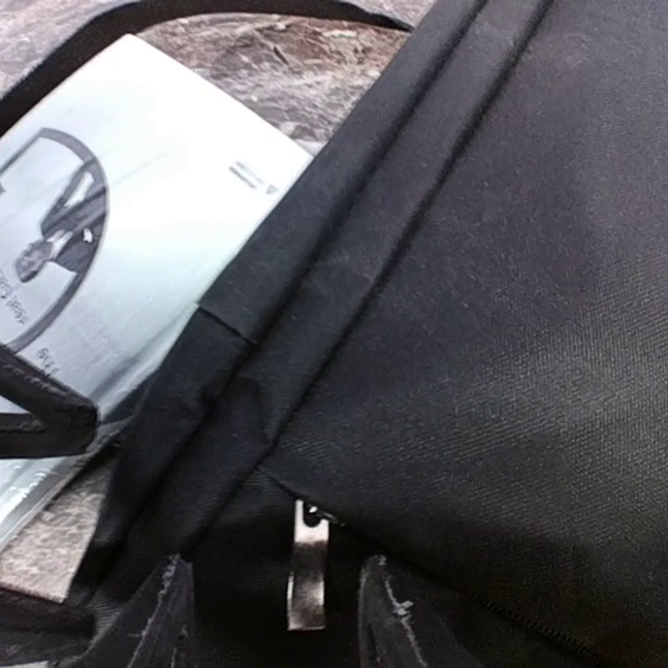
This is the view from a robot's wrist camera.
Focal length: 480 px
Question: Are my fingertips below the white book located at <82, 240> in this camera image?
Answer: Yep

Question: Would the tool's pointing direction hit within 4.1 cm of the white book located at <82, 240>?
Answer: Nope

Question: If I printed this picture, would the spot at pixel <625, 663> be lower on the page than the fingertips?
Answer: Yep

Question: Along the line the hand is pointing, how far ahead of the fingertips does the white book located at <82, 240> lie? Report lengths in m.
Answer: 0.098 m

